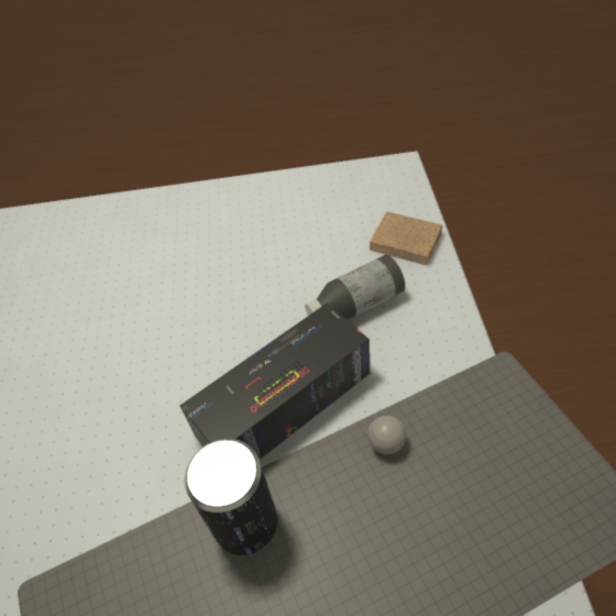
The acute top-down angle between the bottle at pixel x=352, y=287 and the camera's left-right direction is 30 degrees.
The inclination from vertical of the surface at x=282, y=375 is 90 degrees.
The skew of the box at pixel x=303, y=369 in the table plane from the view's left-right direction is 39 degrees.
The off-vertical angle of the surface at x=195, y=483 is 89 degrees.
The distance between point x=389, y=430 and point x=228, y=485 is 19 centimeters.
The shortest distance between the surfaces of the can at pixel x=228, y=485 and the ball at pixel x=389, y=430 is 12 centimeters.
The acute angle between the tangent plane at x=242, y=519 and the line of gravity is 0 degrees.
